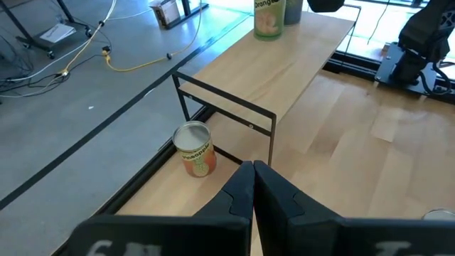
gap fingertips the orange can:
31.4 cm
